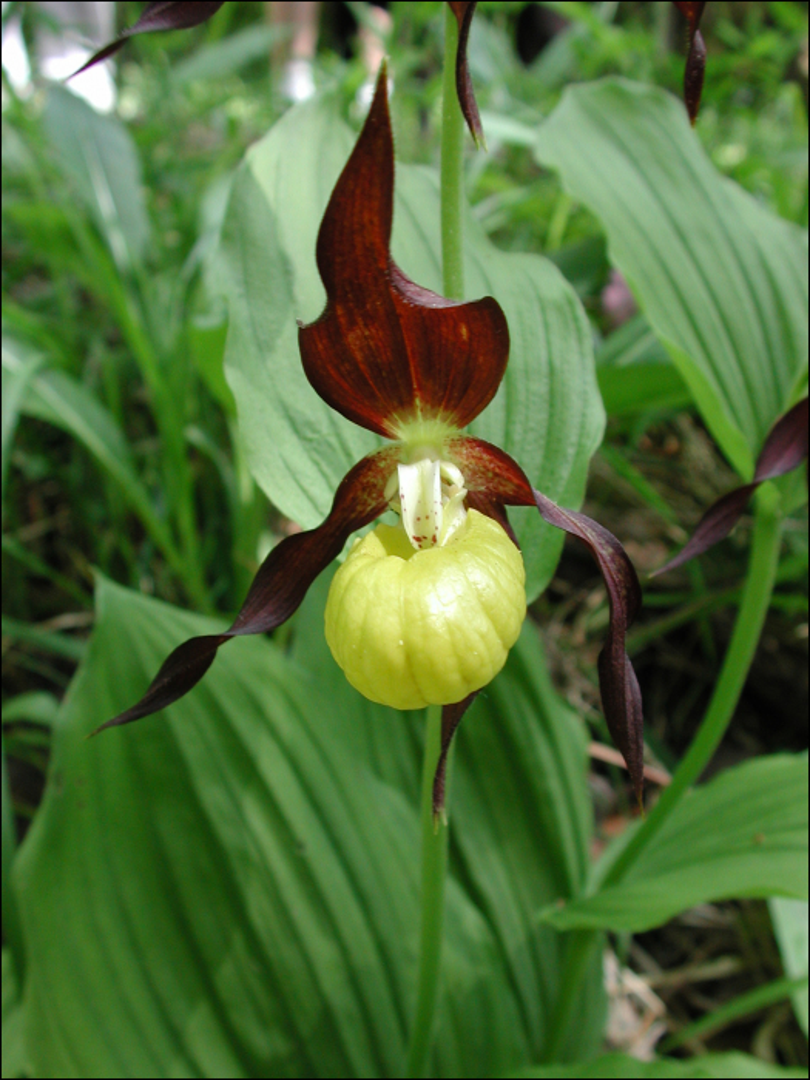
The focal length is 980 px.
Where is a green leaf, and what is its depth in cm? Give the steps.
Location: (278, 872)
Opposite edges: (19, 853), (565, 891)
Size in the image = √((565 - 19)² + (891 - 853)²) = 547 px
True size ≈ 7.6 cm
Depth = focal length × true size / size in the image = 980 × 7.6 / 547 = 13.6 cm
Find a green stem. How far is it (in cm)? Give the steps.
Location: (698, 749)
Opposite edges: (545, 1059), (776, 494)
Size in the image = √((776 - 545)² + (1059 - 494)²) = 610 px
True size ≈ 9.2 cm
Depth = focal length × true size / size in the image = 980 × 9.2 / 610 = 14.8 cm
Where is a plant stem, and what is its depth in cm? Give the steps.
Location: (429, 745)
Opposite edges: (421, 1069), (452, 20)
Size in the image = √((452 - 421)² + (1069 - 20)²) = 1049 px
True size ≈ 12.6 cm
Depth = focal length × true size / size in the image = 980 × 12.6 / 1049 = 11.8 cm
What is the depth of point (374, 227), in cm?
8.5
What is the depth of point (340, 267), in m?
0.089
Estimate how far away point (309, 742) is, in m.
0.142
